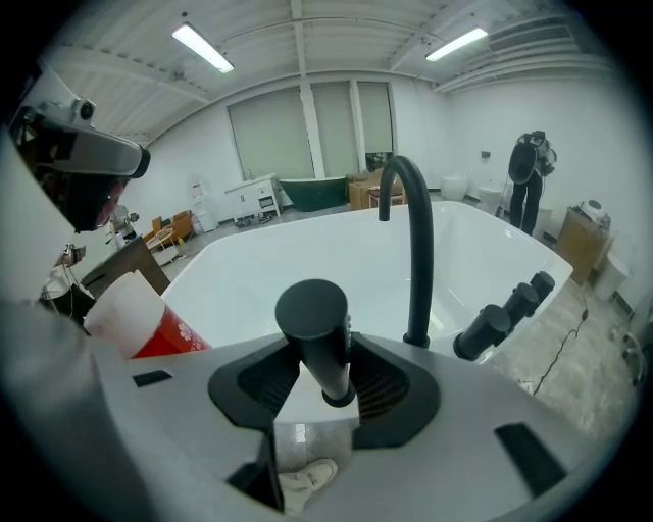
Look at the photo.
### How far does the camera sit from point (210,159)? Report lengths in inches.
104.7 in

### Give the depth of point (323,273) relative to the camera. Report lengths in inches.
34.1 in

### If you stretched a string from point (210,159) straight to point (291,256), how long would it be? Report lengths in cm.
381.7 cm

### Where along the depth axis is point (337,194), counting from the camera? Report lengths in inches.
112.6 in

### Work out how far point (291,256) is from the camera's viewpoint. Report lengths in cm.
81.3 cm

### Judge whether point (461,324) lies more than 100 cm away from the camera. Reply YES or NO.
NO

